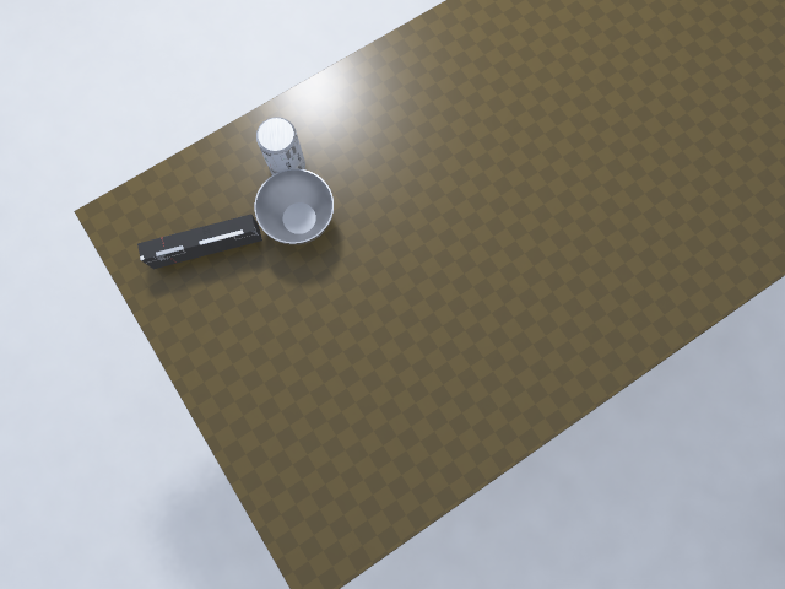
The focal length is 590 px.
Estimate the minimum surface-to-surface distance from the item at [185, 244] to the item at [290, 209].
0.3 inches

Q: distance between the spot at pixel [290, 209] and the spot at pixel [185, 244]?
7.5 inches

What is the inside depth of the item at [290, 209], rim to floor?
2.5 inches

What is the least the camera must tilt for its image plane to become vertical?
78°

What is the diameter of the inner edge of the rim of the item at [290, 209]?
5.1 inches

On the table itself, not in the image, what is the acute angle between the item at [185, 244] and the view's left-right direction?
16°

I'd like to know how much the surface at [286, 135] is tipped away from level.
1°

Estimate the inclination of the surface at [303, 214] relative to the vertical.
90°

